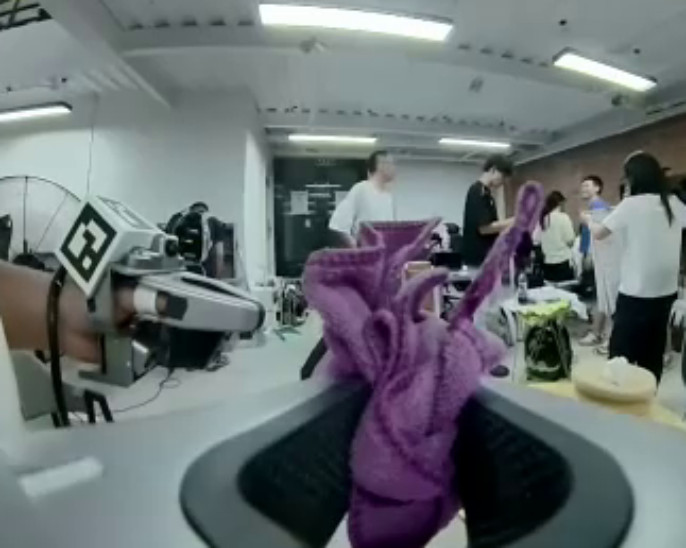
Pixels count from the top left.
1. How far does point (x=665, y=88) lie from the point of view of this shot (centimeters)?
I'd estimate 233.0 cm.
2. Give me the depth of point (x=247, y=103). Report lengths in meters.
Point (x=247, y=103) sits about 3.755 m away.
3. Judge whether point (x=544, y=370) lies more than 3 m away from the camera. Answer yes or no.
no
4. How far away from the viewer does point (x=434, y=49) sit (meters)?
It's 2.424 m away.
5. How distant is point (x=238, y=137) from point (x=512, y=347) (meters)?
~3.958 m
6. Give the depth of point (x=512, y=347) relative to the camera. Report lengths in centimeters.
285.9 cm, roughly.
